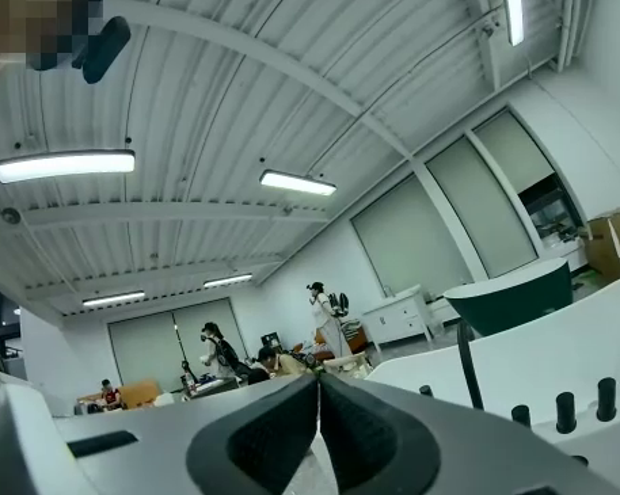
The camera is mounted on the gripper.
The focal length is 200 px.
the spot at [482, 365] vs the spot at [490, 166] nearer camera - the spot at [482, 365]
the spot at [482, 365]–the spot at [372, 282] distance - 3.13 m
the spot at [236, 152] depth (from camera) - 2.13 m
distance from the spot at [490, 166] to the spot at [409, 219] - 1.55 m
the spot at [361, 284] z distance from camera - 4.01 m
less depth (the spot at [409, 219] vs the spot at [404, 345]) - the spot at [404, 345]
depth at the spot at [372, 282] - 3.84 m
Euclidean distance the spot at [361, 284] to the spot at [404, 345] - 1.47 m
